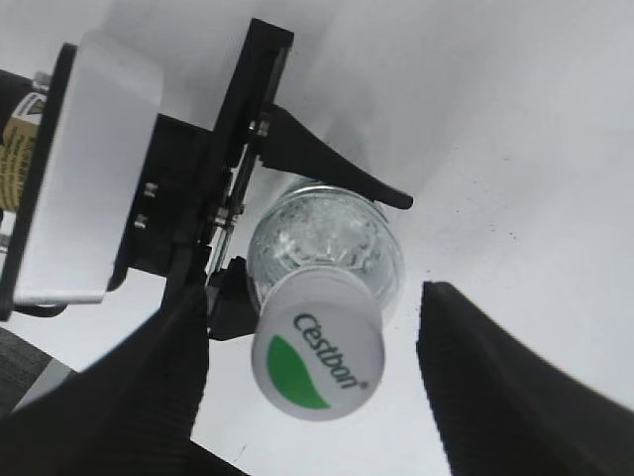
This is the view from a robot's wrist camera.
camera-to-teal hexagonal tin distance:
Not in this picture.
range to point (132, 366):
8.2 cm.
depth reading for point (238, 378):
31.0 cm.
closest between the cap and point (413, 315):
The cap.
